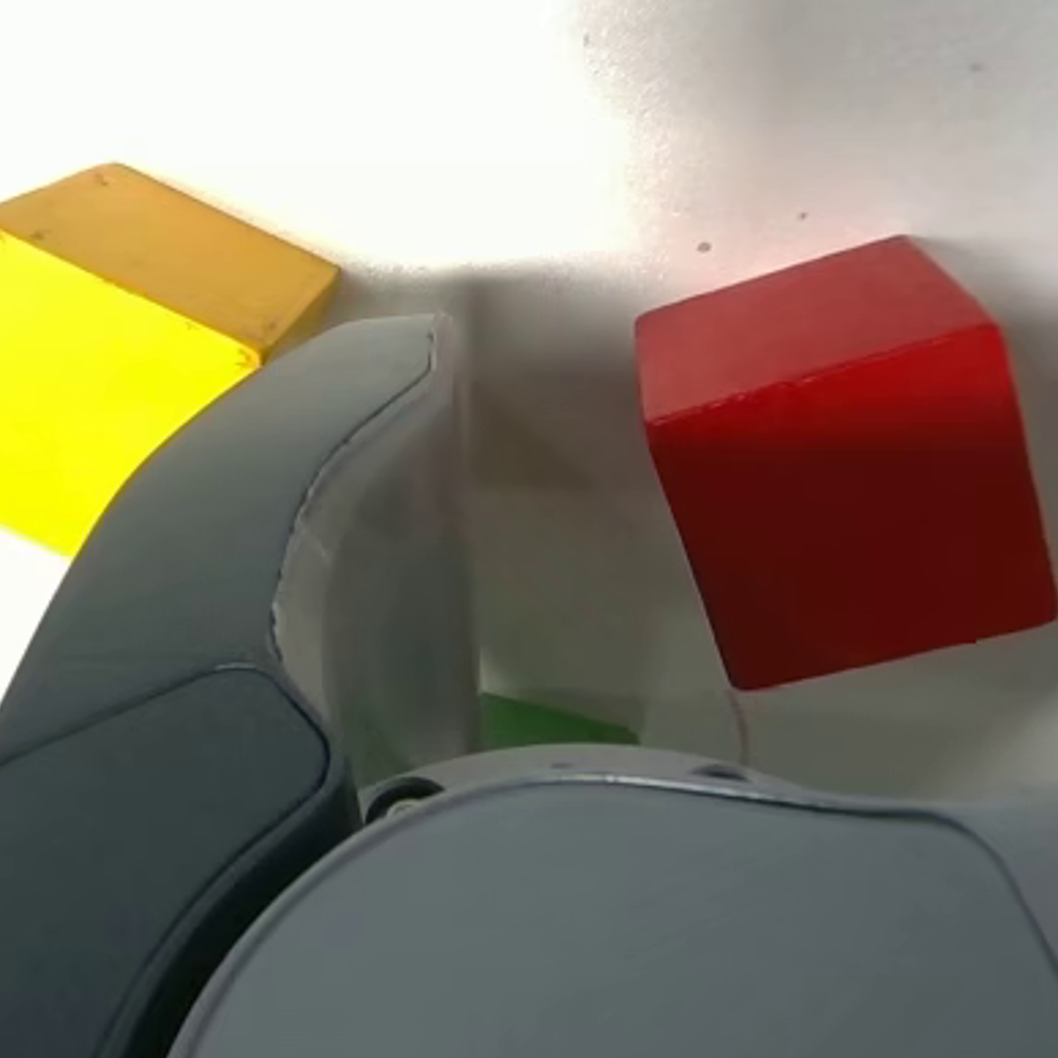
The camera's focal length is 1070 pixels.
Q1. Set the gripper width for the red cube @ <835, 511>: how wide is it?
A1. About 1.6 inches.

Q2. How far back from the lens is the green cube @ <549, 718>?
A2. About 7.4 inches.

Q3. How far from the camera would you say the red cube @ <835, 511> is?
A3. About 4.9 inches.

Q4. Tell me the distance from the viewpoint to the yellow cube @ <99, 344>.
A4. About 5.1 inches.

